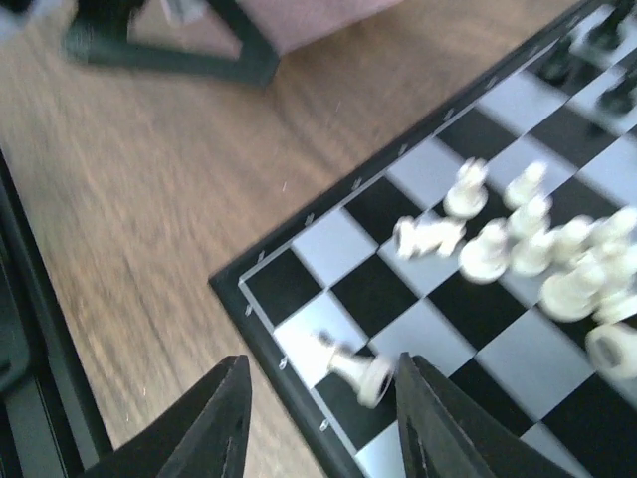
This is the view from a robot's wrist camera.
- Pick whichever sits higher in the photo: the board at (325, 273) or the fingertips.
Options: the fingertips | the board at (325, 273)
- the board at (325, 273)
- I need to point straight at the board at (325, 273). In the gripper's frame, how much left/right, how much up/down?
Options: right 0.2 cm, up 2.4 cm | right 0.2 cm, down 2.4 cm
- right 0.2 cm, down 2.4 cm
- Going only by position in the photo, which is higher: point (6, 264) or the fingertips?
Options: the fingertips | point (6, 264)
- point (6, 264)
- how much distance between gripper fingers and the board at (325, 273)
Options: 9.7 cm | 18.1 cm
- 9.7 cm
